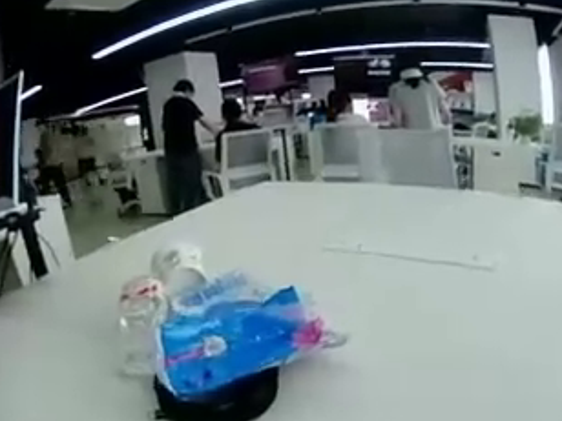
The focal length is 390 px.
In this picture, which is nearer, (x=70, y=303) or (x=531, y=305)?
(x=531, y=305)

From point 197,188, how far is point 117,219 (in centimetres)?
126.2

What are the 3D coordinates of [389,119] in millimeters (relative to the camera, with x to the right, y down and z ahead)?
(939, -803, 3158)

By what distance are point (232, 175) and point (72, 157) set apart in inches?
136.25

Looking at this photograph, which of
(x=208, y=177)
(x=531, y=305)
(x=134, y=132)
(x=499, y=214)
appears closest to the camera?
(x=531, y=305)

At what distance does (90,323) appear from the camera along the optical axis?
43.7cm

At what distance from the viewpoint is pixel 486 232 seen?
678mm

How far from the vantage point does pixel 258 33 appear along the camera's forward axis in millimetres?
5745

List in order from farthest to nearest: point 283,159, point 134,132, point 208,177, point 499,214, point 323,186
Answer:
point 134,132 → point 283,159 → point 208,177 → point 323,186 → point 499,214

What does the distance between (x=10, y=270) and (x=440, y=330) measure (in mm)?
2088

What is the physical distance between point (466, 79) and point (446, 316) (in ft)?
19.089

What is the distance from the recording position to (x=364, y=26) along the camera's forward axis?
539.5 centimetres

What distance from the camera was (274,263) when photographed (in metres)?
0.595

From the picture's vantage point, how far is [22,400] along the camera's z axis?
280mm

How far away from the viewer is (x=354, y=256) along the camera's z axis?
0.599m

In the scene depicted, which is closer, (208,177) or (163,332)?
(163,332)

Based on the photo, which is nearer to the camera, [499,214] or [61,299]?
[61,299]

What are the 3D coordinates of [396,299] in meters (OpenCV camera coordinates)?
(0.145, 0.104, 0.448)

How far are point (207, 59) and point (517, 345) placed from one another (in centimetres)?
610.5

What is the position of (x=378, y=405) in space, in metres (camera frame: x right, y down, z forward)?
(0.084, 0.151, 0.273)

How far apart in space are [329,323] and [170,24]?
5018 mm

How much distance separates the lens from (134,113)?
5.649 meters

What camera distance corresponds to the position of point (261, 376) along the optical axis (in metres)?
0.287
